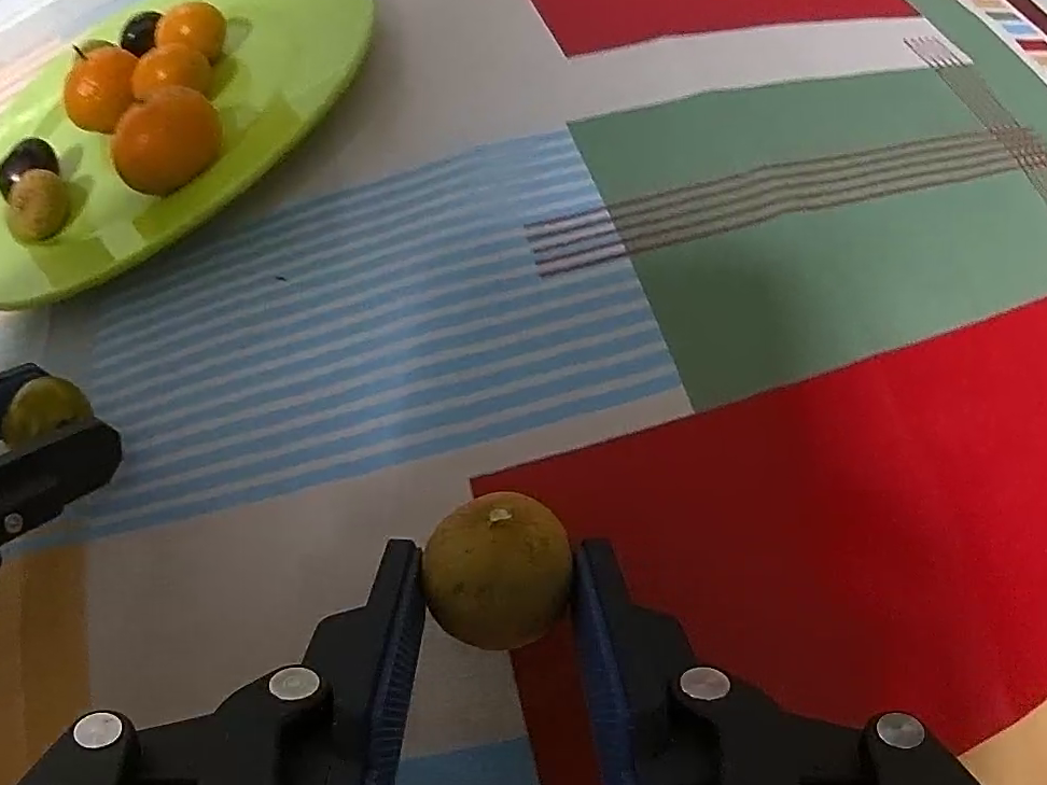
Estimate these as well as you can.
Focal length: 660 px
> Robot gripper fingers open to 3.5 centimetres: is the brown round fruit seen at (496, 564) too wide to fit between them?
no
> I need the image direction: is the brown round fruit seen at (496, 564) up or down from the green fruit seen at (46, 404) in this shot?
down
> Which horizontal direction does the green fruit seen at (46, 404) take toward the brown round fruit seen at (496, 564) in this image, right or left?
right
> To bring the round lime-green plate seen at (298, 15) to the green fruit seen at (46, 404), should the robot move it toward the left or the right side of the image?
left
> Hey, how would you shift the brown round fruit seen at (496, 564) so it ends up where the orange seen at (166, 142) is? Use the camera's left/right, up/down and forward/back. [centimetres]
left by 10.8 centimetres, up by 10.7 centimetres, forward by 8.5 centimetres
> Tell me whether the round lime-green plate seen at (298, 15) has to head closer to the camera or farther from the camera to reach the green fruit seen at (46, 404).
closer
